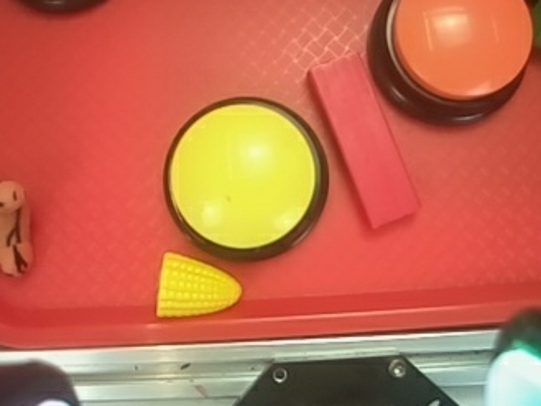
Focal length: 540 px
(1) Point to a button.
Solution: x=459, y=33
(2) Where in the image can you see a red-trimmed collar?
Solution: not in this picture
